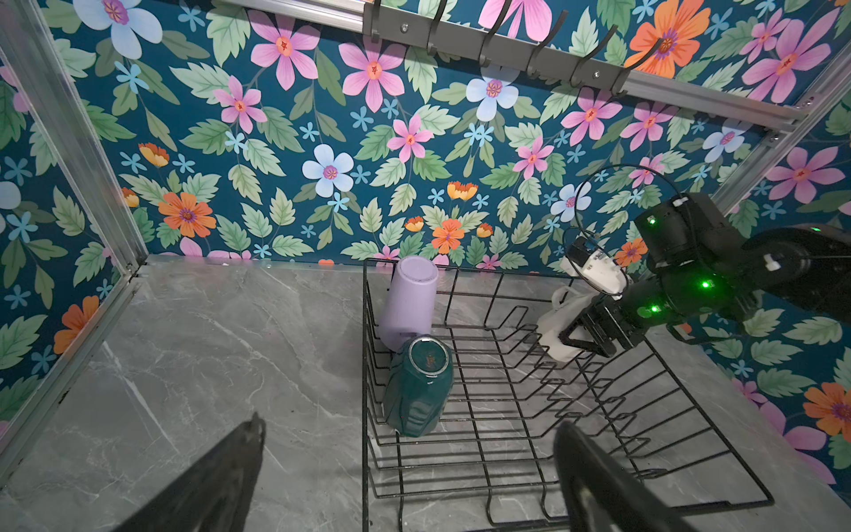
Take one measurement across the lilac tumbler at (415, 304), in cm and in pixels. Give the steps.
Actual size ≈ 7.0 cm
Opposite edges: (386, 300), (433, 308)
Apparent size = sqrt((433 - 386)^2 + (308 - 300)^2) = 48 px
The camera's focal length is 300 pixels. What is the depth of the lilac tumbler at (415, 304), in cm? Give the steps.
Depth = focal length * actual size / apparent size = 300 * 7.0 / 48 = 43.8 cm
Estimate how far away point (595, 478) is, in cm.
7.4
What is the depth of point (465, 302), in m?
0.61
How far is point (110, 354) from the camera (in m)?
0.41
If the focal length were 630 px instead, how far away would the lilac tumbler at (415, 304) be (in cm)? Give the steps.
Depth = focal length * actual size / apparent size = 630 * 7.0 / 48 = 91.9 cm
